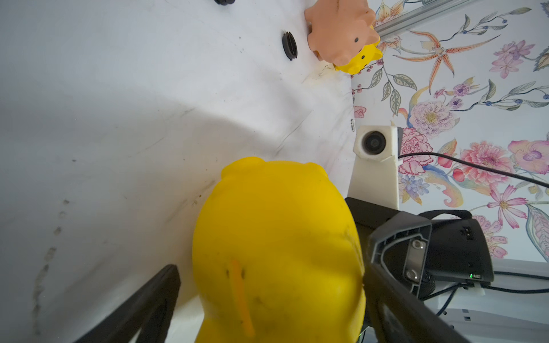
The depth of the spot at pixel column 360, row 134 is 0.184 m.
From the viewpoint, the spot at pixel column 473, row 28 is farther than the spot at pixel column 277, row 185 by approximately 0.488 m.
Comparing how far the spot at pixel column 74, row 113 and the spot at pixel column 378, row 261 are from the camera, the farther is the spot at pixel column 378, row 261.
